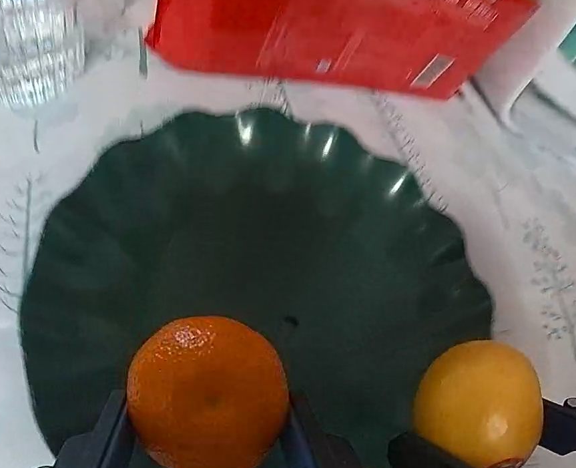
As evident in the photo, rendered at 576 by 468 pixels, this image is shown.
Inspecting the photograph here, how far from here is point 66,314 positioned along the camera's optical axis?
15.0cm

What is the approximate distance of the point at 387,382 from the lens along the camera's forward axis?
0.197 meters

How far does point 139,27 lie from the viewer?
293 millimetres

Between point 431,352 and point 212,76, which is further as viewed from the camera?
point 212,76

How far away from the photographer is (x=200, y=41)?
249 millimetres

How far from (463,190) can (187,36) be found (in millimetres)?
233

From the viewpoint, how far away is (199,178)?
0.214 metres

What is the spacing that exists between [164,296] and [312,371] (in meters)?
0.078

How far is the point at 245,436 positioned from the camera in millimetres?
96

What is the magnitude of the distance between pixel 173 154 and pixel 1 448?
0.169m

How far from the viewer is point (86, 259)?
0.167 metres

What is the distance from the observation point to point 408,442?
12.7 centimetres

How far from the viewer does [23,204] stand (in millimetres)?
186

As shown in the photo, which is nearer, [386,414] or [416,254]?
[386,414]

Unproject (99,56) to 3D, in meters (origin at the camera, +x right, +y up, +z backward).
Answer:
(-0.131, 0.138, -0.262)

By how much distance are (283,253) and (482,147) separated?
0.258 meters

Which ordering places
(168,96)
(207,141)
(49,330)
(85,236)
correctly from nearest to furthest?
(49,330)
(85,236)
(207,141)
(168,96)

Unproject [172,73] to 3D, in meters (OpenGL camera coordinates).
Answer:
(-0.077, 0.117, -0.271)

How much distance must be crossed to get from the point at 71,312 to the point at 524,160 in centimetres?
43.2

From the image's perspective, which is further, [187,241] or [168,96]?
[168,96]

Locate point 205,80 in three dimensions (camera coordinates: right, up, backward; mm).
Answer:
(-54, 112, -277)

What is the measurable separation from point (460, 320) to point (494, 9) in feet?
0.753

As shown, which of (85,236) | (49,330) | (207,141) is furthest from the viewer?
(207,141)
